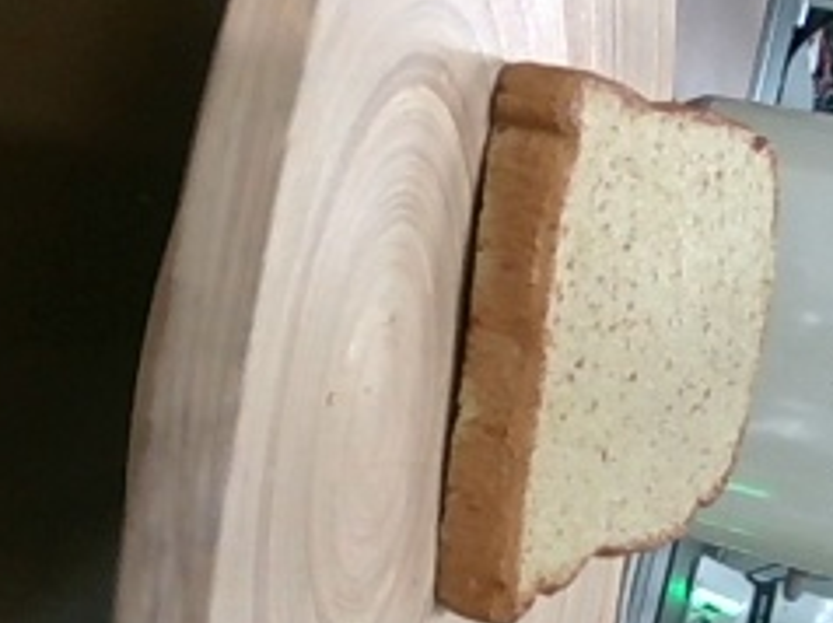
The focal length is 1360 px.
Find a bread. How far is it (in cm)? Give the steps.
Position in the image: (621, 327)
Edges: (579, 574), (644, 99)
Size in pixels = √((644 − 579)² + (574 − 99)²) = 479 px
Actual size ≈ 10.5 cm
Depth = focal length × actual size / size in pixels = 1360 × 10.5 / 479 = 29.8 cm
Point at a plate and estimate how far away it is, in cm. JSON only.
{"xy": [414, 99], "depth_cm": 23.1}
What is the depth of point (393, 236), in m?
0.231
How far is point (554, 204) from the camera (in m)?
0.264
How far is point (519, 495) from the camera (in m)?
0.270
